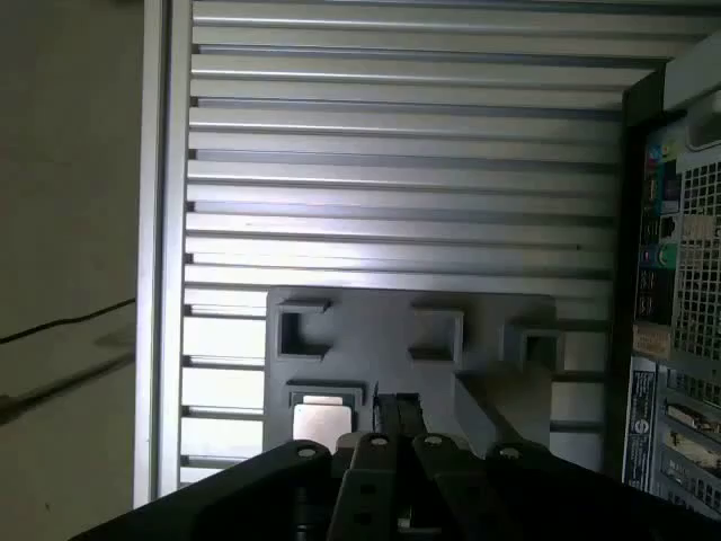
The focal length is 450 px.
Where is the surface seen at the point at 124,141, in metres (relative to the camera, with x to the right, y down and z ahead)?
(-0.625, -0.354, 1.164)

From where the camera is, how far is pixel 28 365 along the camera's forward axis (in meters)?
1.182

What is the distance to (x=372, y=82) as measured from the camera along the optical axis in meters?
0.335

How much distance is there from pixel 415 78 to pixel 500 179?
0.327 feet

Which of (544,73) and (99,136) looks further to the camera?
(99,136)

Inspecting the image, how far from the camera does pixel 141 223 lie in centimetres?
34.0

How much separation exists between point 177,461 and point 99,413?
1.034 metres

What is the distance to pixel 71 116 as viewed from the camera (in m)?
1.164

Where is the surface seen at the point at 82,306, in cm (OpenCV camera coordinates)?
(-74.3, 8.1, 117.8)

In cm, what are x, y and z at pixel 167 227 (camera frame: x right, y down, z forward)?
(-14.9, -3.7, 34.1)

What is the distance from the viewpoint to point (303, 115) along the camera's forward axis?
0.336m

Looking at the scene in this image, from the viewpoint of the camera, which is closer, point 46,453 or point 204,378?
point 204,378

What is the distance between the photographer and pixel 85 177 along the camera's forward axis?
3.834 feet

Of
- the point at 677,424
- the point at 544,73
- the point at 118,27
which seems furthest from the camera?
the point at 118,27

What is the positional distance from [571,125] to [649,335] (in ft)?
0.528

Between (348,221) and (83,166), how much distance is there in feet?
3.707

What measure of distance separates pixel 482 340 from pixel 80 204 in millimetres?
1207

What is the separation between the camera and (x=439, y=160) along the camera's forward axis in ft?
1.100

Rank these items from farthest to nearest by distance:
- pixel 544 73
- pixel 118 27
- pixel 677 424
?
pixel 118 27 → pixel 544 73 → pixel 677 424

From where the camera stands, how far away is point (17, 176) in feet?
3.830

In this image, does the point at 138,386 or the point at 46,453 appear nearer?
the point at 138,386

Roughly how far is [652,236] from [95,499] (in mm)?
1443

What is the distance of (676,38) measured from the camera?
32.7cm
